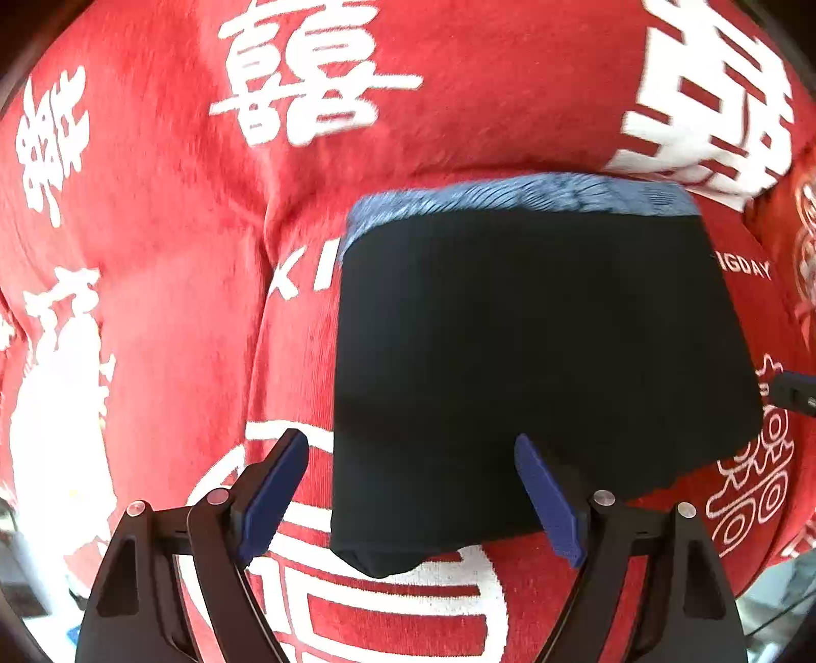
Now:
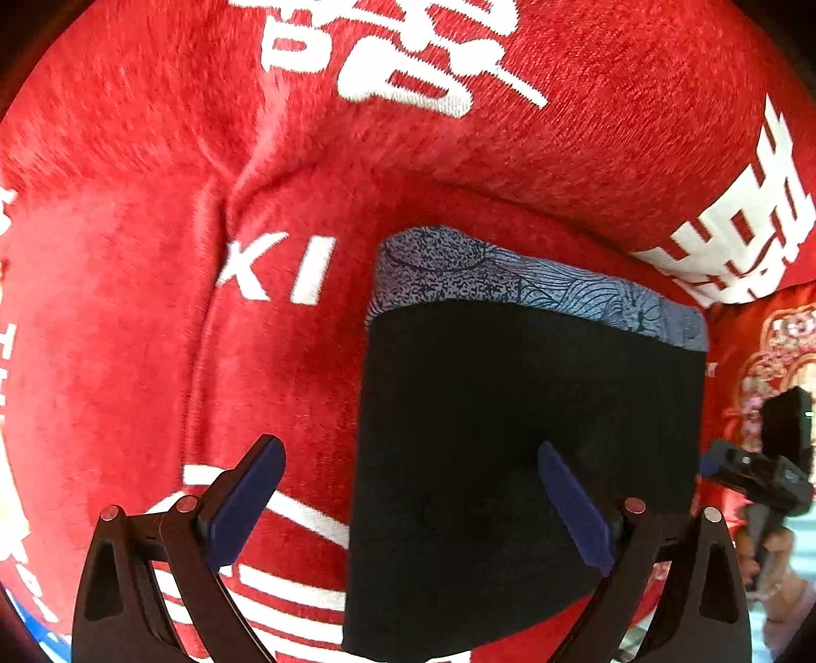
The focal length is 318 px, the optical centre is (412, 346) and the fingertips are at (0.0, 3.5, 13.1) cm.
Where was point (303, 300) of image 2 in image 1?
[322, 286]
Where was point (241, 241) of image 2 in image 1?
[280, 262]
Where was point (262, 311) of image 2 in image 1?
[296, 303]
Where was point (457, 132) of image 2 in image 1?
[383, 133]
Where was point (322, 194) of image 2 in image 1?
[327, 213]
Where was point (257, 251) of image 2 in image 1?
[290, 264]
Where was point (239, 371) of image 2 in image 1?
[282, 346]
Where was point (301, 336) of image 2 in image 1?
[322, 310]
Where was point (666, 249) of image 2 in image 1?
[631, 148]
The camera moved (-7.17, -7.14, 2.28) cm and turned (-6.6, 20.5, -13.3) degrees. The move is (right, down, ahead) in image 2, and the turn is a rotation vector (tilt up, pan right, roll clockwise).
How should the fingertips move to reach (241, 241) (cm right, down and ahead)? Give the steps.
Same point in image 1: (280, 262)
Lens distortion: significant, but it mostly cancels in the depth
With the camera's turn undone = (280, 262) rotated by (6.6, -20.5, 13.3) degrees = (142, 141)
Shift in y = 141 − 241 = -100 px
Pixels from centre = 141 − 346 = -205 px
Depth = (focal length × move down − pixels from centre × move ahead) ÷ shift = (318 × (-7.14) − (-205) × 2.28) ÷ (-100) = (-2270.52 − (-467.4)) ÷ (-100) = -1803.12 ÷ (-100) = 18.0 cm
Right of the camera ≈ -11.3 cm
Down from the camera ≈ -6.9 cm
From the fingertips = (right, down, depth) − fingertips = (-11.3, -6.9, 18.0) − (0.0, 3.5, 13.1) = (-11.3, -10.4, 4.9) cm
Between the fingers? no
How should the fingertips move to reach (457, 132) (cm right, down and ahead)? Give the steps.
Same point in image 1: (383, 133)
Lens distortion: significant, but it mostly cancels in the depth
With the camera's turn undone = (383, 133) rotated by (6.6, -20.5, 13.3) degrees = (318, 40)
Shift in x = 318 − 457 = -139 px
Pixels from centre = 318 − 412 = -94 px
Depth = (focal length × move right − pixels from centre × move ahead) ÷ shift = (318 × (-7.17) − (-94) × 2.28) ÷ (-139) = (-2280.06 − (-214.32)) ÷ (-139) = -2065.74 ÷ (-139) = 14.9 cm
Right of the camera ≈ 2.5 cm
Down from the camera ≈ -12.1 cm
From the fingertips = (right, down, depth) − fingertips = (2.5, -12.1, 14.9) − (0.0, 3.5, 13.1) = (2.5, -15.6, 1.8) cm
Between the fingers? no
